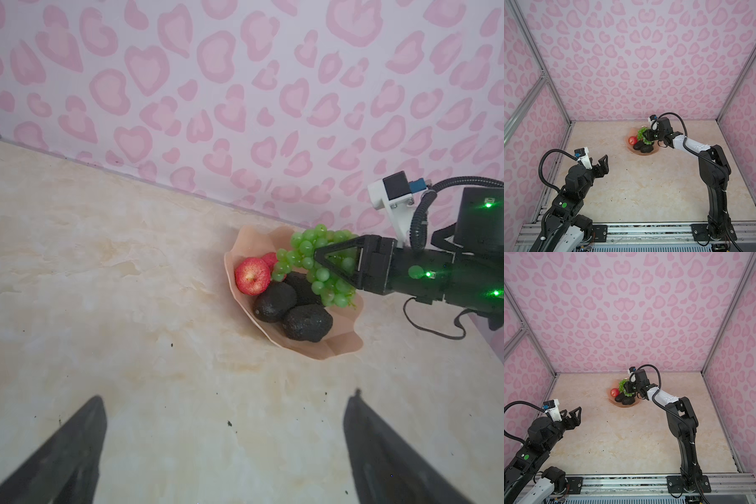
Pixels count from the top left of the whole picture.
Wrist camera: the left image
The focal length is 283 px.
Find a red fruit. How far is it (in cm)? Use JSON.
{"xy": [252, 275], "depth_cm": 43.5}
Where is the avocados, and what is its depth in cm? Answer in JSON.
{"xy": [308, 322], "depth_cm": 41.7}
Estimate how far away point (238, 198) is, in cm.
67.4
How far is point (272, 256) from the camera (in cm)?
47.3
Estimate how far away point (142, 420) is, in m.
0.312
